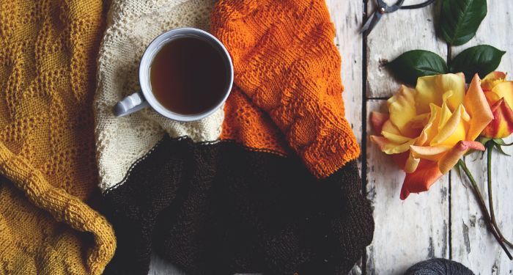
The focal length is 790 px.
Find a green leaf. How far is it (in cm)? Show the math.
Location: (417, 65)
Opposite edges: (387, 66), (445, 63)
Apparent size = sqrt((445 - 387)^2 + (66 - 63)^2) = 58 px
Real size: about 5.7 cm
Distance = focal length * real size / apparent size = 790 * 5.7 / 58 = 77.6 cm
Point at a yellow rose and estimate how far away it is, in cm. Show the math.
Location: (431, 127)
Opposite edges: (399, 163), (478, 76)
Apparent size = sqrt((478 - 399)^2 + (163 - 76)^2) = 118 px
Real size: about 10.9 cm
Distance = focal length * real size / apparent size = 790 * 10.9 / 118 = 73.0 cm
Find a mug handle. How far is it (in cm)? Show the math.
Location: (130, 105)
Opposite edges: (113, 111), (145, 99)
Apparent size = sqrt((145 - 113)^2 + (111 - 99)^2) = 34 px
Real size: about 2.9 cm
Distance = focal length * real size / apparent size = 790 * 2.9 / 34 = 67.4 cm
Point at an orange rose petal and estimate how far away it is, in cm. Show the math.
Location: (477, 108)
Opposite edges: (475, 74), (476, 137)
Apparent size = sqrt((476 - 475)^2 + (137 - 74)^2) = 63 px
Real size: about 5.8 cm
Distance = focal length * real size / apparent size = 790 * 5.8 / 63 = 72.7 cm
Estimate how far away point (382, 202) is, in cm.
77.3
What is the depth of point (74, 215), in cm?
70.7
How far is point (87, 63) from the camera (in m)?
0.725
